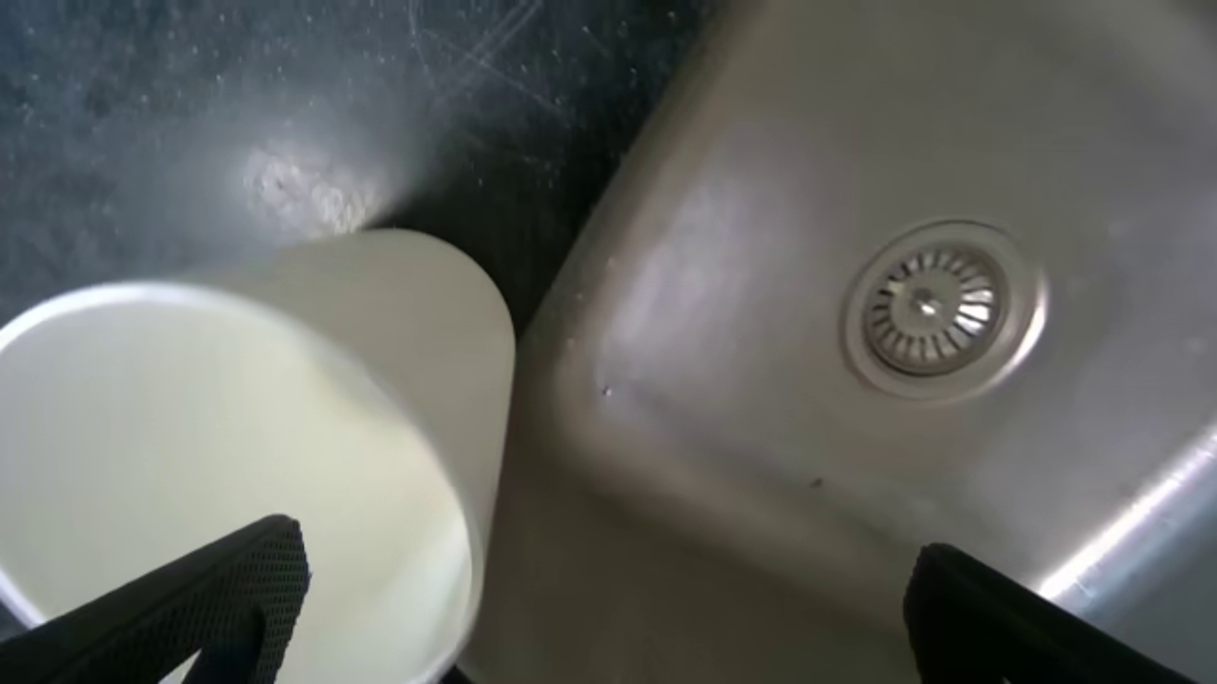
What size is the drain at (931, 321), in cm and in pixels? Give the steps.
True span ≈ 10.7 cm
Opposite edges: (863, 376), (1017, 253)
Span in the image = √((1017 − 863)² + (376 − 253)²) = 197 px
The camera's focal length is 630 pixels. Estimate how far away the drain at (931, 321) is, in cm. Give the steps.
Distance = focal length × true span ÷ span in the image = 630 × 10.7 ÷ 197 = 34.2 cm
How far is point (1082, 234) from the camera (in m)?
0.338
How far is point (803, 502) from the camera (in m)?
0.392
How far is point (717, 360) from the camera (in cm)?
36.8
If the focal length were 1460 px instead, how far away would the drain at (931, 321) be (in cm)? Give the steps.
Distance = focal length × true span ÷ span in the image = 1460 × 10.7 ÷ 197 = 79.3 cm
